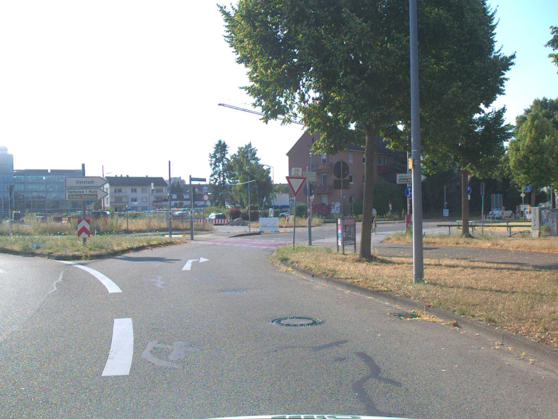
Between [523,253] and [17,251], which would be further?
[17,251]

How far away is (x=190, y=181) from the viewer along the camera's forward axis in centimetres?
3313

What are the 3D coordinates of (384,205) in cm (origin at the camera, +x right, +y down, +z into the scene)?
(1429, -54, 7618)

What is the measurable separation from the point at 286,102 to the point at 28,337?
40.9 ft

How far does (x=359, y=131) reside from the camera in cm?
1934

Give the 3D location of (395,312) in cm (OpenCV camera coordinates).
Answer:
(180, 151, 869)

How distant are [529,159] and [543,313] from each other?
185ft

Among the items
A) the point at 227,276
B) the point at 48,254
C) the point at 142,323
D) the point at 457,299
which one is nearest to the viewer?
the point at 142,323

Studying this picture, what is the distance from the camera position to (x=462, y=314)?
7.75 meters

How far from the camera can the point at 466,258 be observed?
16.0 metres

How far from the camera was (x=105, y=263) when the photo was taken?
18.3 m

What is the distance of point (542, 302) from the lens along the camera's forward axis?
837 cm

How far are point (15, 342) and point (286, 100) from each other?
12.8m

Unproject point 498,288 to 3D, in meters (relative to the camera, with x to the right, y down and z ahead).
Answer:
(3.96, 1.35, 10.09)

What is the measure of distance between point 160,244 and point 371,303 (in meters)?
18.9

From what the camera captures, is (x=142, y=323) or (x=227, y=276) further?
(x=227, y=276)

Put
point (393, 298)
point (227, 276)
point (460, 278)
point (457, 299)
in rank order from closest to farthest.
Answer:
point (457, 299) → point (393, 298) → point (460, 278) → point (227, 276)

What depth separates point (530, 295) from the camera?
8.53 meters

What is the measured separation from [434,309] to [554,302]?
5.87ft

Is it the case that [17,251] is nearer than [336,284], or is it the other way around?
[336,284]

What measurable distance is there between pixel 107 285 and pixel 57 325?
4.62 m

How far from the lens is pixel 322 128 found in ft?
65.1

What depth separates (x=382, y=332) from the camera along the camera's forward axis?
23.2 ft
